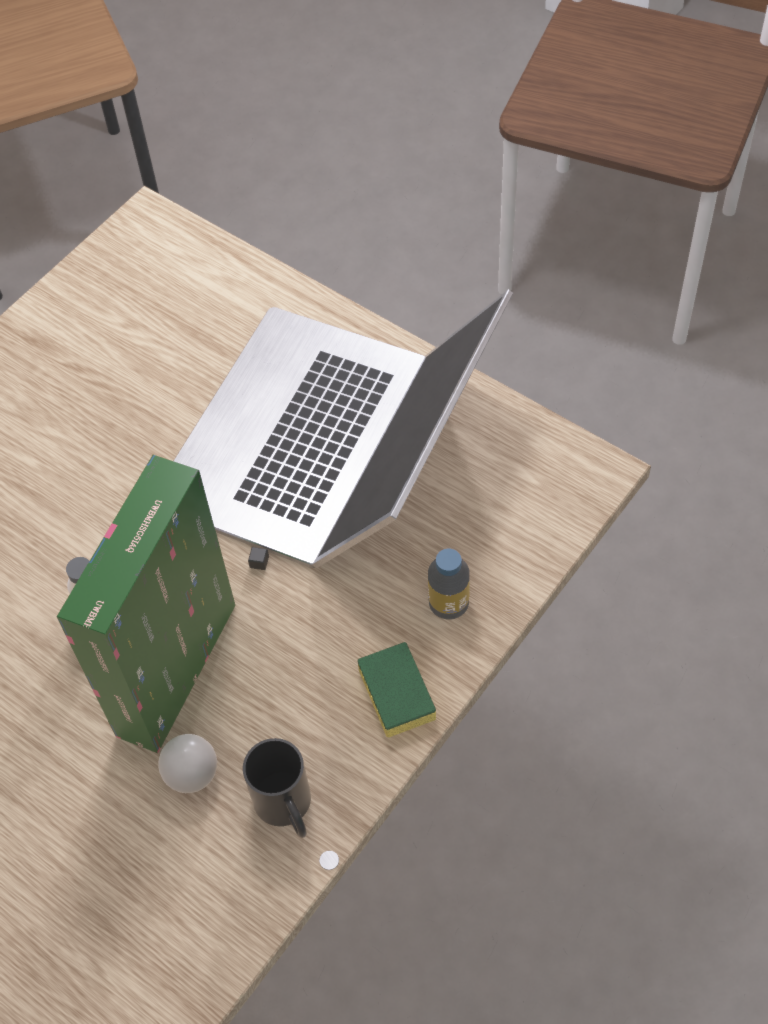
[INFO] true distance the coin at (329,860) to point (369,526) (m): 0.38
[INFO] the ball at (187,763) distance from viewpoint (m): 1.62
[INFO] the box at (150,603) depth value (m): 1.53
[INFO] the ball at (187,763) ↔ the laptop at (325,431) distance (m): 0.51
